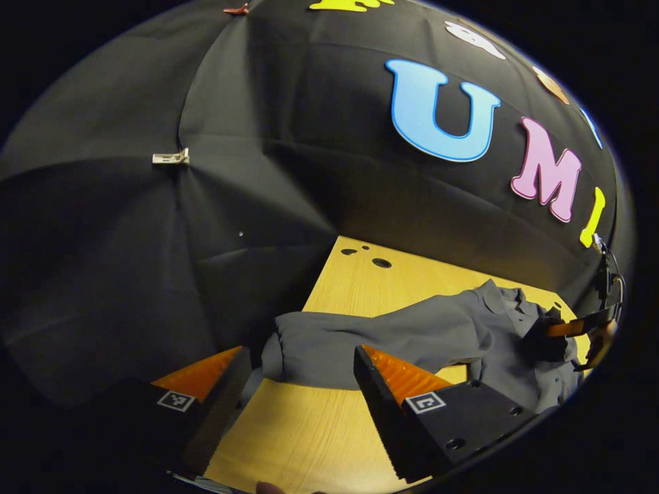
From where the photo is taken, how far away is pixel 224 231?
1.678 feet

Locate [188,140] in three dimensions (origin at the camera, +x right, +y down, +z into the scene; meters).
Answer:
(-0.318, -0.287, 0.377)

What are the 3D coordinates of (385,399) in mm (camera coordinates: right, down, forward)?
(28, 77, 74)

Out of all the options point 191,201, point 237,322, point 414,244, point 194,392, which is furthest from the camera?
point 414,244

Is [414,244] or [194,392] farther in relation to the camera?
[414,244]

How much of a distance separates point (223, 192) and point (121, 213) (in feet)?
0.862

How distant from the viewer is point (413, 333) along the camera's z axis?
287 millimetres

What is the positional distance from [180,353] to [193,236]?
33.9cm

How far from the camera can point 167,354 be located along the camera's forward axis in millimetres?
359

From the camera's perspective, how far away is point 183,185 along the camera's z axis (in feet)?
1.327

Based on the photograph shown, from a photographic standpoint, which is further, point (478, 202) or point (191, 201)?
point (478, 202)

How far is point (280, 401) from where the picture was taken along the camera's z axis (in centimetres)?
16.2

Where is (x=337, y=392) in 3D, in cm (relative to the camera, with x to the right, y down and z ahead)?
(1.4, 17.1, 18.1)

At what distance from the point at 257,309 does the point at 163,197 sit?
0.442 metres

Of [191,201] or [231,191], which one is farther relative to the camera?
[231,191]

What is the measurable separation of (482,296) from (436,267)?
18.3cm

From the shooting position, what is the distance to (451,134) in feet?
1.384

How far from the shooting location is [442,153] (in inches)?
17.80

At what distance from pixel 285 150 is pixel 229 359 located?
566mm

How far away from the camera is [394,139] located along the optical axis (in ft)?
1.538

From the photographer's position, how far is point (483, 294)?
1.577 feet

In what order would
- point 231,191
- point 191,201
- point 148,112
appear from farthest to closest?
point 231,191
point 191,201
point 148,112

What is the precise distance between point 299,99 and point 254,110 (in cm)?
12.3
